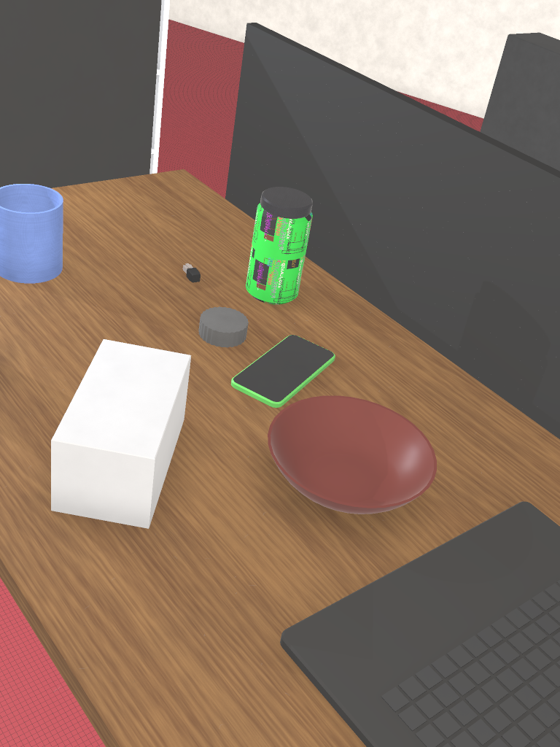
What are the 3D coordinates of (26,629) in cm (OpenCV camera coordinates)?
(-43.2, 43.7, 149.0)

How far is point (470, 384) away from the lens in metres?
1.085

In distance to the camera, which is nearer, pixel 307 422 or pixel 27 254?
pixel 307 422

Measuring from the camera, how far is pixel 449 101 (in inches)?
170.28

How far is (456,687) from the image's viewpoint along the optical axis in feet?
2.289

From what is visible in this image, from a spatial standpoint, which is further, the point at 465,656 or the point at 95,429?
the point at 95,429

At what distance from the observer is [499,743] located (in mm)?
662

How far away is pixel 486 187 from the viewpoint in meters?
1.139

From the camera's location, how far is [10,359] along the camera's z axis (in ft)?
3.232

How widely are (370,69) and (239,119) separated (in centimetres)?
318.9

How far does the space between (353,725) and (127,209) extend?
900 mm

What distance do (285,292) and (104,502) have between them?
1.514 feet

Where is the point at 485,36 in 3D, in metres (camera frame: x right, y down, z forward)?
(0.964, -1.584, 4.106)

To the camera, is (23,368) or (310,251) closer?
(23,368)

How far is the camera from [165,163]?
3.231 m

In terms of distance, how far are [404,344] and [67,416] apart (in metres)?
0.506

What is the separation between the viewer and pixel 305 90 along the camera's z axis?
53.75 inches
